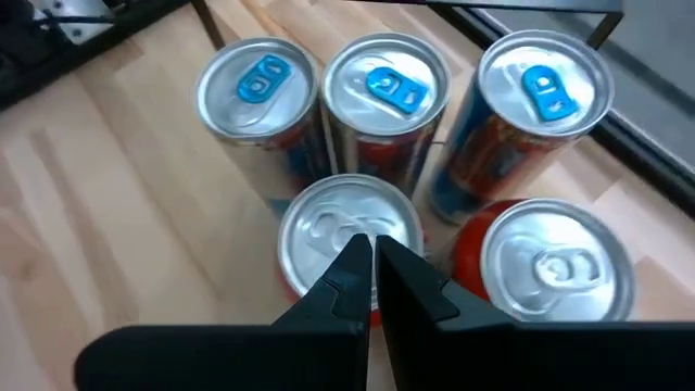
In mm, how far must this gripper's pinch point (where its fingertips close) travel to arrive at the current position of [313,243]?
24

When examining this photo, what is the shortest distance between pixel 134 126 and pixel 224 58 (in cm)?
25.9

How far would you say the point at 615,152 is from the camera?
31.3 cm

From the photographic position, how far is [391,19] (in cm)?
38.8

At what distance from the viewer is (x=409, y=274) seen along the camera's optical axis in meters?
0.077

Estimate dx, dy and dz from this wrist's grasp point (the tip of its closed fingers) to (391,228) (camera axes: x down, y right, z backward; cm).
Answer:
(-0.6, 0.6, -1.4)

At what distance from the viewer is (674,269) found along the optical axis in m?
0.280

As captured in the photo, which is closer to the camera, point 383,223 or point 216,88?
point 383,223

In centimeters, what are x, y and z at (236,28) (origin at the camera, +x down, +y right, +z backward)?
(-18.5, -12.2, -39.6)

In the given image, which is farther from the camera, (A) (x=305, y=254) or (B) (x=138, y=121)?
(B) (x=138, y=121)

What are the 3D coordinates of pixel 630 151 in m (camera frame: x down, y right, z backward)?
(-0.036, 0.249, -0.304)

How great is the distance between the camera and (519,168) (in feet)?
0.544

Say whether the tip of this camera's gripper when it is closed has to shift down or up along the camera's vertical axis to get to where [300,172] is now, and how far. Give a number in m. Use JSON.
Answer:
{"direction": "up", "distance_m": 0.029}

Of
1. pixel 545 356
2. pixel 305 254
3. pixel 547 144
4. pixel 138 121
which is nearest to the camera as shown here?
pixel 545 356

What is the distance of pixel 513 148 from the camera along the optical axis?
0.494ft

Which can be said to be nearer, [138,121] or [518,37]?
[518,37]

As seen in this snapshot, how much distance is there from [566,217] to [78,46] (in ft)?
1.546

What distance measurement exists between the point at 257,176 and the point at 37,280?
27.3 cm

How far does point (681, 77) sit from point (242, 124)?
1.455 feet

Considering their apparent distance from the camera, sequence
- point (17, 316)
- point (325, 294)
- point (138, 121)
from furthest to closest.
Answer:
1. point (138, 121)
2. point (17, 316)
3. point (325, 294)

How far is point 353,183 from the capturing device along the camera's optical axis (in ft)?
0.429

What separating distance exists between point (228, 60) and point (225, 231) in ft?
0.629

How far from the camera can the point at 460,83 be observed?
35.5 centimetres

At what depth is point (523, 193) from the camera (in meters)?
0.310

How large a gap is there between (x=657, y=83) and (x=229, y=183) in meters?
0.434

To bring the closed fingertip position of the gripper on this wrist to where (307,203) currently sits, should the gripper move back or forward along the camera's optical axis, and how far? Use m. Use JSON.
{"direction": "forward", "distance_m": 0.018}

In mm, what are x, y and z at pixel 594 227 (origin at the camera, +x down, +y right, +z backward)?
(13, 94, -132)
